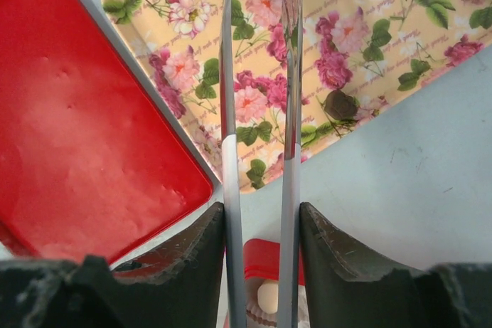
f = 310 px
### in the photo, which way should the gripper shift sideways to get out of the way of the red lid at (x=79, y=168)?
right

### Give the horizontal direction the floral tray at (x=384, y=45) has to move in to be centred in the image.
left

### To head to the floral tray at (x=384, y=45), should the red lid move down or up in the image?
up

